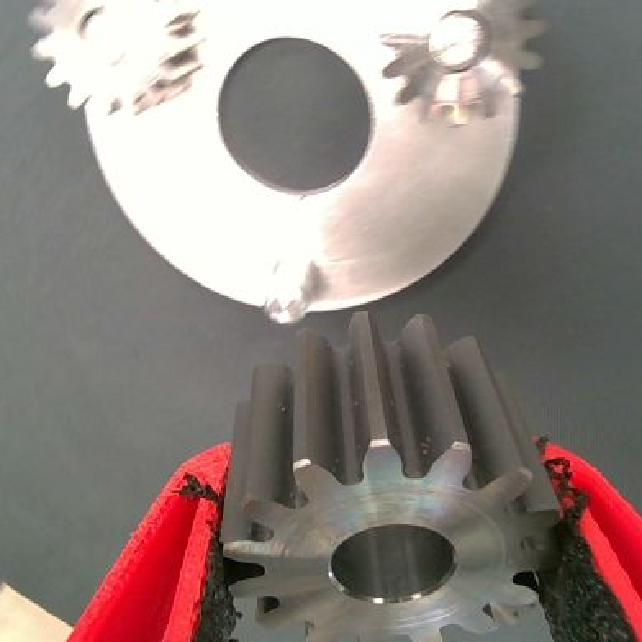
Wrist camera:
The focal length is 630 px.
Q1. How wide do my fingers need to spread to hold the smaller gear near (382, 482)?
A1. 3.9 cm

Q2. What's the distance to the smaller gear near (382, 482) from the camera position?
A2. 7.1 cm

